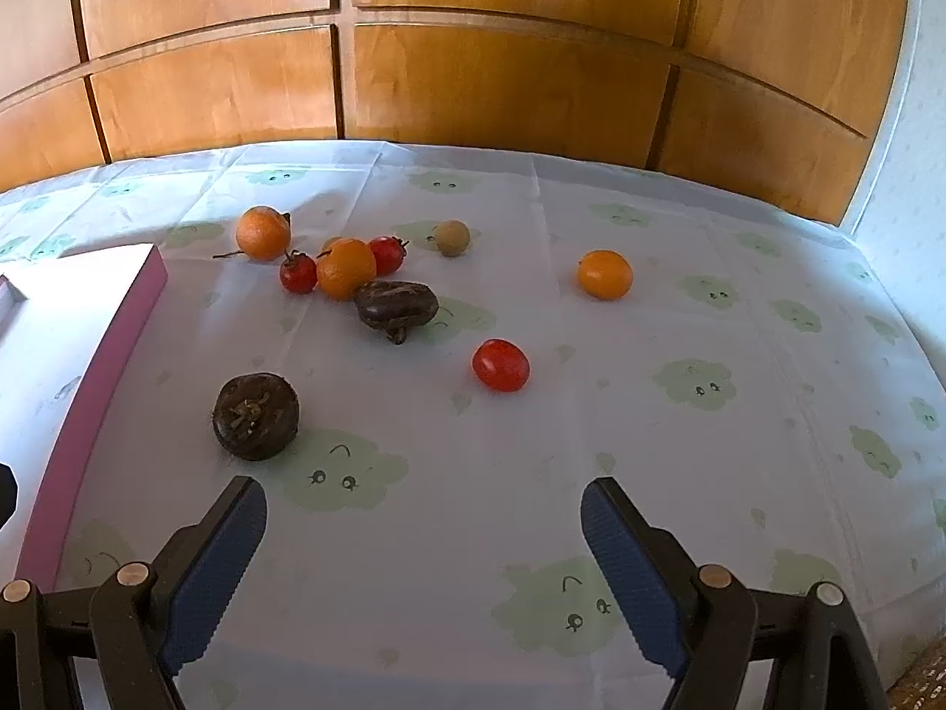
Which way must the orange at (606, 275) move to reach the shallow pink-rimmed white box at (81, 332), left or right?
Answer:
left
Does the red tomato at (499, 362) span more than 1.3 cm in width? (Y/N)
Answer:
Y
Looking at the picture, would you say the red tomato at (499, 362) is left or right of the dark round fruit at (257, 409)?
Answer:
right
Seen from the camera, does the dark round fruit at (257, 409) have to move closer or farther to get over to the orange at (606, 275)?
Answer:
farther
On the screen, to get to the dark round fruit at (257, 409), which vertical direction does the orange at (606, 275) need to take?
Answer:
down
